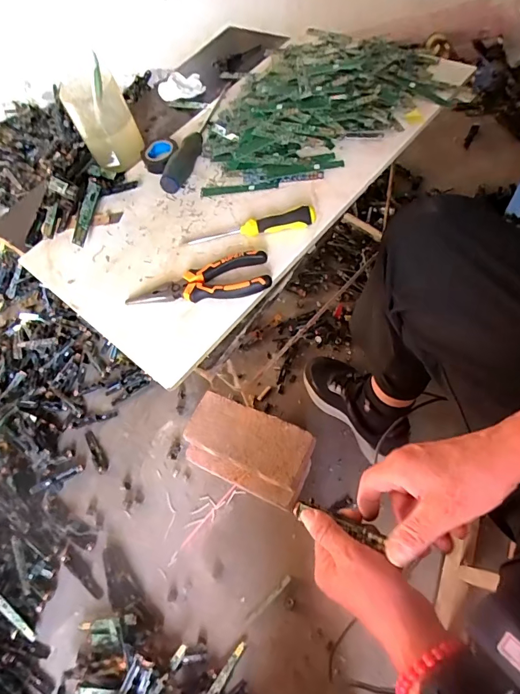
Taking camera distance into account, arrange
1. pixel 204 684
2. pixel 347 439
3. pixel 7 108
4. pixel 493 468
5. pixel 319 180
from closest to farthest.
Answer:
1. pixel 493 468
2. pixel 319 180
3. pixel 204 684
4. pixel 347 439
5. pixel 7 108

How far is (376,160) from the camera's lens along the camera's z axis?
1.684 ft

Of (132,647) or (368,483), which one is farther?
(132,647)

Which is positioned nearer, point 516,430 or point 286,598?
point 516,430

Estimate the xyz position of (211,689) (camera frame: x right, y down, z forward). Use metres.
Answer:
(-0.071, 0.505, 0.617)

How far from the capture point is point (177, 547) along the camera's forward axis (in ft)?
2.452

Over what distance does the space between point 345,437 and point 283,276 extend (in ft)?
1.432

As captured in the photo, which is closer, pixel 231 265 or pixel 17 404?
pixel 231 265

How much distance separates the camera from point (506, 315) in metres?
0.374

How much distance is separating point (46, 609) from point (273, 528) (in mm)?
411

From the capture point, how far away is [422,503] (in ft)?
1.066

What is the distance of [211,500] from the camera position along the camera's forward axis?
0.779 m

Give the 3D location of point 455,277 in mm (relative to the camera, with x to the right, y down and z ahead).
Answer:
(188, -67, 403)

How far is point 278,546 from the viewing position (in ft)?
2.364

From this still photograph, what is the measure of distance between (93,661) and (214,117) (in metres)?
0.849

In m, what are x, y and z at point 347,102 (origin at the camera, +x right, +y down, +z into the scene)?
(0.109, -0.305, 0.522)

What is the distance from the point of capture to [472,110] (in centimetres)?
99.0

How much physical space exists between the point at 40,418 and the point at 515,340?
0.856m

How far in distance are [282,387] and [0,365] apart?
24.90 inches

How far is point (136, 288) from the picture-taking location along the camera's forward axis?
1.554ft

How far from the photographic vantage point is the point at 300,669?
641mm

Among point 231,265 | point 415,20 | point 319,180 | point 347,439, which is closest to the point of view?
point 231,265

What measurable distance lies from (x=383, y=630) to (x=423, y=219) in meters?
0.359
